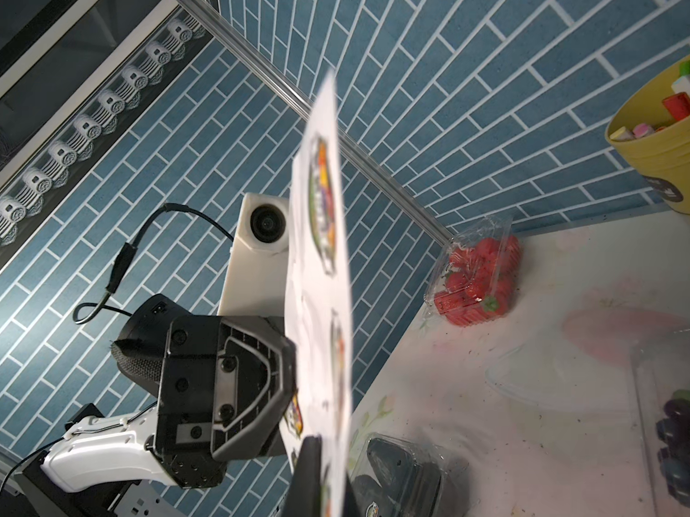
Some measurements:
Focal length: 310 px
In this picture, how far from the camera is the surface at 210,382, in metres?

about 0.158 metres

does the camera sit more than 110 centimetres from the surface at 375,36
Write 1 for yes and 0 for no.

0

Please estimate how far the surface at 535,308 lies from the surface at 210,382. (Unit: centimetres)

about 51.2 centimetres

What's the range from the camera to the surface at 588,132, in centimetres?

about 47.7 centimetres

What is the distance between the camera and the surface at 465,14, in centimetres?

about 45.6 centimetres

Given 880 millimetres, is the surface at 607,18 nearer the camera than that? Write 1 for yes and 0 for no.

1

